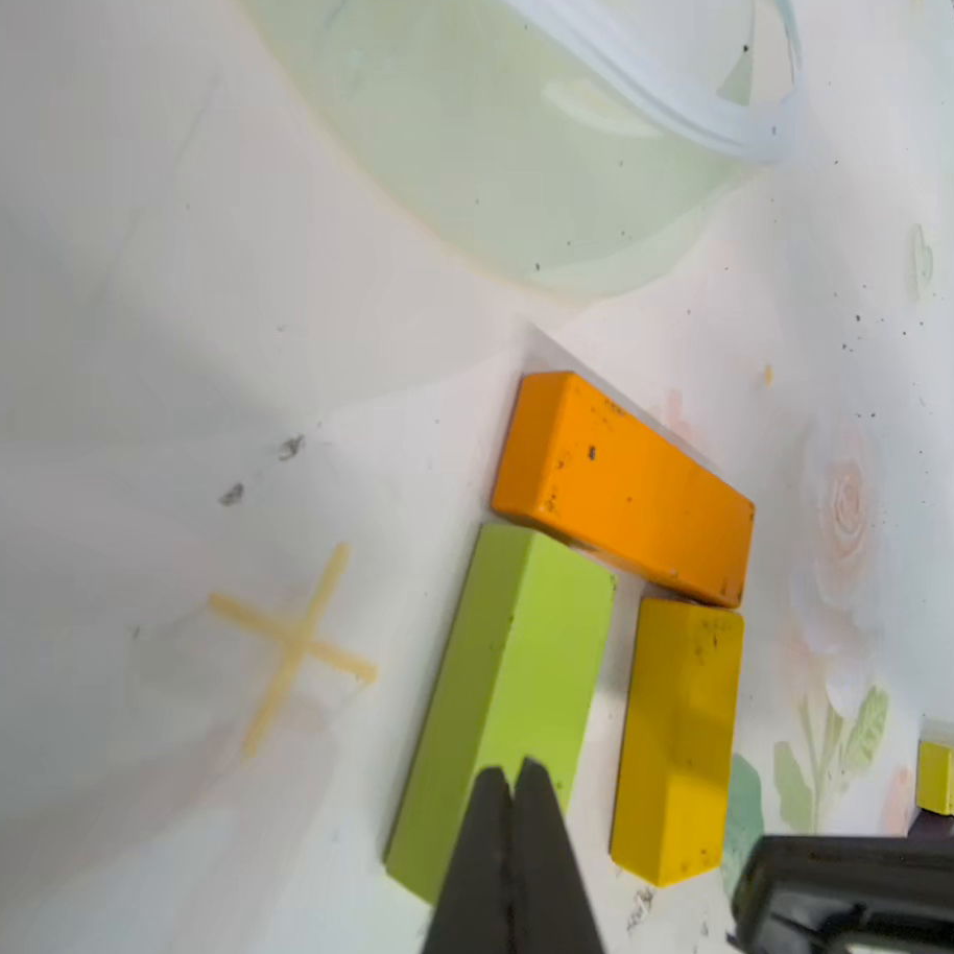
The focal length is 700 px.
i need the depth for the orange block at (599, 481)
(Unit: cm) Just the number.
14.6
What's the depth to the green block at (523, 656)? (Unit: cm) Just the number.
12.9
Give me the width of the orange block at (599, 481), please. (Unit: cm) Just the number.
2.9
